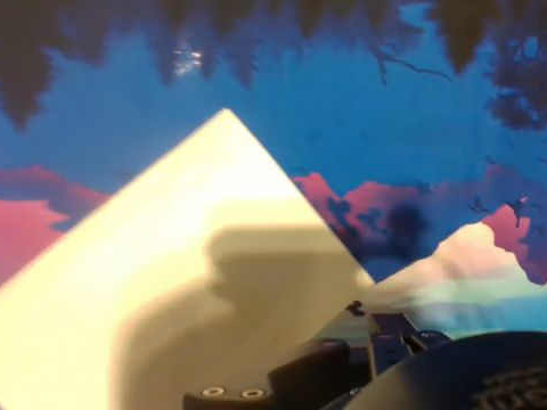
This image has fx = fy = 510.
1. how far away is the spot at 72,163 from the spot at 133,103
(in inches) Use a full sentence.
Going straight from the spot at 133,103 to the spot at 72,163 covers 2 inches.
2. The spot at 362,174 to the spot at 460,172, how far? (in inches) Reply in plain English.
Straight-line distance, the spot at 362,174 to the spot at 460,172: 3 inches.
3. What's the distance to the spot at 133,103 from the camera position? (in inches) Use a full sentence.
The distance from the camera to the spot at 133,103 is 13 inches.
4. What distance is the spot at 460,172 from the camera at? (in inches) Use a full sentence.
The range from the camera to the spot at 460,172 is 14 inches.
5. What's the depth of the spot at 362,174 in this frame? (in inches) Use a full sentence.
The distance between the lens and the spot at 362,174 is 14 inches.
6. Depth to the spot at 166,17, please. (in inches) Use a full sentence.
The distance between the lens and the spot at 166,17 is 13 inches.
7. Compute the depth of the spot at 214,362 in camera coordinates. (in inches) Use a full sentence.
The spot at 214,362 has a depth from the camera of 14 inches.
